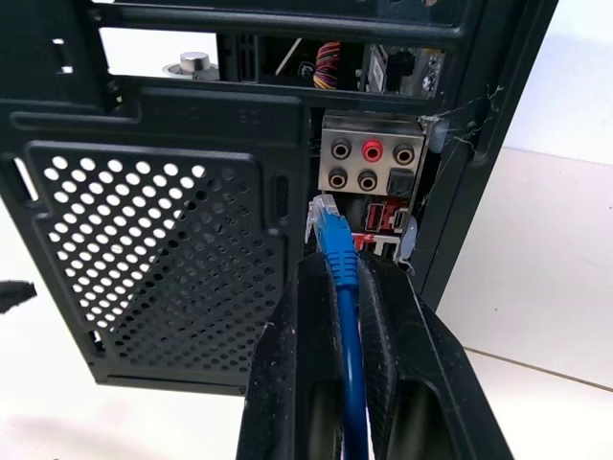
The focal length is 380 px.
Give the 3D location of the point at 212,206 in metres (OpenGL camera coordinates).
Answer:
(-0.035, 0.009, -0.149)

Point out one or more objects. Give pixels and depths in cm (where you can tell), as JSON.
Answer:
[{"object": "red sockets", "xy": [376, 221], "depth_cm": 15.5}, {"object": "round audio jacks", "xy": [371, 151], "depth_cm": 13.5}, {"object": "blue ethernet cable", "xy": [349, 355]}, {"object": "clear plug", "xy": [326, 212]}]

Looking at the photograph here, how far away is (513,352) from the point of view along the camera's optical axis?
0.264m

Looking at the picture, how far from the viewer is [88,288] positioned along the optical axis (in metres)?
0.179

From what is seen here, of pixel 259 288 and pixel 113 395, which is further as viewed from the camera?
pixel 113 395

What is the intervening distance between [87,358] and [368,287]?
0.667 ft

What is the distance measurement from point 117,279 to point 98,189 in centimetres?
5.0

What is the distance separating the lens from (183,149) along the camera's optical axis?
13.5 centimetres

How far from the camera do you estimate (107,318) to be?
19.2 cm

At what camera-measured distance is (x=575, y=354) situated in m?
0.264

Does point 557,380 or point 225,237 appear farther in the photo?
point 557,380

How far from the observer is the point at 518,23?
0.104 meters

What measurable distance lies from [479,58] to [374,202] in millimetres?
60

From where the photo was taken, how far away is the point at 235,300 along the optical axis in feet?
0.594

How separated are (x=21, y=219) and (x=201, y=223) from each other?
0.254 ft

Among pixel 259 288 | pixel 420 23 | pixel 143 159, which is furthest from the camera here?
pixel 259 288

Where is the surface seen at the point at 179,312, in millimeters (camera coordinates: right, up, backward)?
(-61, -41, -188)

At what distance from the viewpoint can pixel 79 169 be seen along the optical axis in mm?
140
